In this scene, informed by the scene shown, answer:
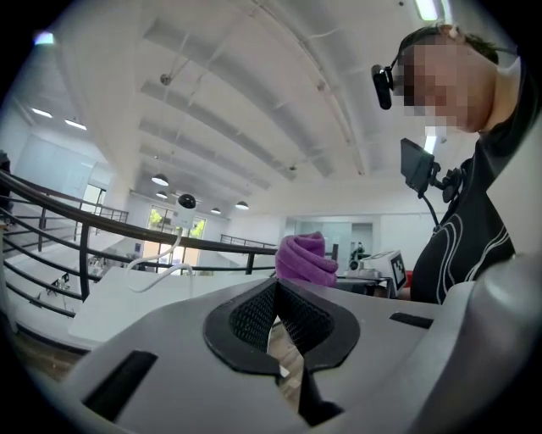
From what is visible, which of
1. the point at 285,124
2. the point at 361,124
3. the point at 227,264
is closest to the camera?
the point at 361,124

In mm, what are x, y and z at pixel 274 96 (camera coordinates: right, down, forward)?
(13, -2396, 2022)

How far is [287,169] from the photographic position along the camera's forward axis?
4.838 metres

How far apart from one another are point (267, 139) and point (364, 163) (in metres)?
2.895

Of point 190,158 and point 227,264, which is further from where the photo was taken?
point 227,264

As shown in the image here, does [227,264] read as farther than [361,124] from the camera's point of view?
Yes

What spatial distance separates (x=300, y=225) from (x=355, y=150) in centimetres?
461.6

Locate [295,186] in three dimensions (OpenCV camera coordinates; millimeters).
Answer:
(908, -1229, 5417)

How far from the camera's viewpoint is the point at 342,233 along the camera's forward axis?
203.99 inches

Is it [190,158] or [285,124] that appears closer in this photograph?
[285,124]

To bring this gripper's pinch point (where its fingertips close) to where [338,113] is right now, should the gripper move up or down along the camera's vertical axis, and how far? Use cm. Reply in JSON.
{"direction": "up", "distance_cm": 197.0}

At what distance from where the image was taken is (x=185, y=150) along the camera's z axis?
12.316ft

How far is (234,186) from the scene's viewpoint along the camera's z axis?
6055 mm

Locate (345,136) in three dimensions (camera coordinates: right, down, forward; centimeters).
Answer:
(159.9, -177.0, 240.7)

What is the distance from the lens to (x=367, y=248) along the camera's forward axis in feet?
15.599

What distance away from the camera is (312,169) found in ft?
14.387

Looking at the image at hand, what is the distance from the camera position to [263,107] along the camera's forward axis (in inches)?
88.08

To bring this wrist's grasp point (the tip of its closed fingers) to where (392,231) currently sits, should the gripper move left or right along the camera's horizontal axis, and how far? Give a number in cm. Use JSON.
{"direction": "right", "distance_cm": 314.6}

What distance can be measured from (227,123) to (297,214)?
3.944 metres

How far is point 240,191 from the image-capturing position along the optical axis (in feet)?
20.542

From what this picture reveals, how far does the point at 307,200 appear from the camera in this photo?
4876 mm

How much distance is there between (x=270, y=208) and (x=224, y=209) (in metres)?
3.205

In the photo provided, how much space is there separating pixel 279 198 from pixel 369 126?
438.3cm

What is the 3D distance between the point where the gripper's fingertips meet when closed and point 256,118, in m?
3.593

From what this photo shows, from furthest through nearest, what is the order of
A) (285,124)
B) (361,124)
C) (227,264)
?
(227,264) > (285,124) > (361,124)

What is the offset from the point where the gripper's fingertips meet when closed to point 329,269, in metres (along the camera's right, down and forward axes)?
(0.058, 0.012, 0.030)

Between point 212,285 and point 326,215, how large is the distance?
4.132m
